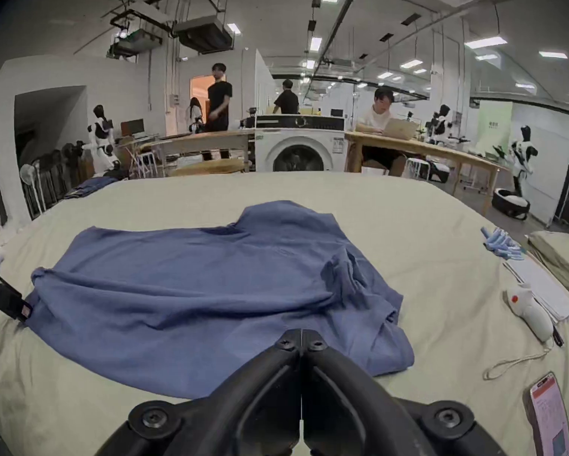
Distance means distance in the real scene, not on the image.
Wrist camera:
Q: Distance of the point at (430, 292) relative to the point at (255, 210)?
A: 33.0 centimeters
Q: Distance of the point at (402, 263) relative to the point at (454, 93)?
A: 702.7 centimeters
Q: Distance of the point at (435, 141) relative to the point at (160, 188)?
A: 443.5 centimeters
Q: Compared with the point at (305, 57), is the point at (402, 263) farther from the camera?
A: No.
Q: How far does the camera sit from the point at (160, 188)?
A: I'd say 77.4 centimeters.
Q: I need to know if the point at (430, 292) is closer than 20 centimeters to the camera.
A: No.
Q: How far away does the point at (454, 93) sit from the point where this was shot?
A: Around 393.6 centimeters.
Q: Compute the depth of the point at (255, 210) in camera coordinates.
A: Its depth is about 39.2 centimeters.
